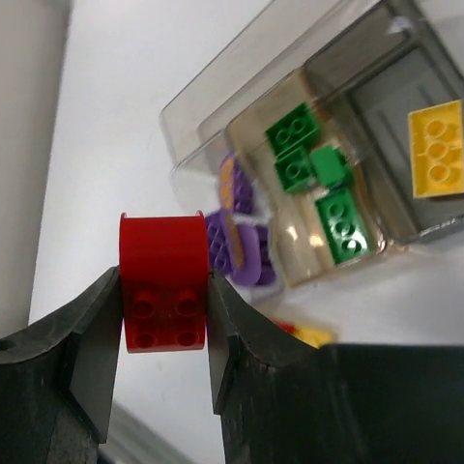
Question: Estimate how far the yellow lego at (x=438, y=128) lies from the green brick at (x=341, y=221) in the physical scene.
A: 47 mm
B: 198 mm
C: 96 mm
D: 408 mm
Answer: C

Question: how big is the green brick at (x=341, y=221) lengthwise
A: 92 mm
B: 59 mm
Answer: B

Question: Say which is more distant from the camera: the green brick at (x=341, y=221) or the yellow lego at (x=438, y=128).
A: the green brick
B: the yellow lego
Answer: A

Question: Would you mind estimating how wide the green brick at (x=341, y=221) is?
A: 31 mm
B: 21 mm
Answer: A

